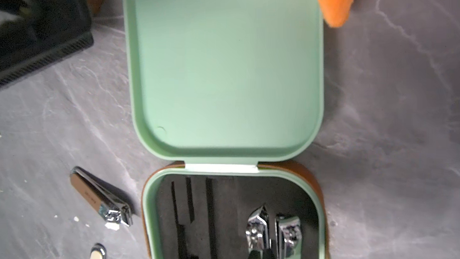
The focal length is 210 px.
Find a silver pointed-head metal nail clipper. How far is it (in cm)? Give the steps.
Pixel: (257, 231)
Edge pixels: (245, 230), (268, 229)
Apparent span = √((268 - 245)² + (230 - 229)²) = 23 px
True span ≈ 1.4 cm
Depth = focal length · true span / apparent span = 210 · 1.4 / 23 = 12.8 cm
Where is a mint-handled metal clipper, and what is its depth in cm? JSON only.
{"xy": [291, 251], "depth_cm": 11.9}
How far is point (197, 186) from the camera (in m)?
0.128
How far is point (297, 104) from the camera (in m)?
0.111
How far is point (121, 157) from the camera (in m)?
0.149
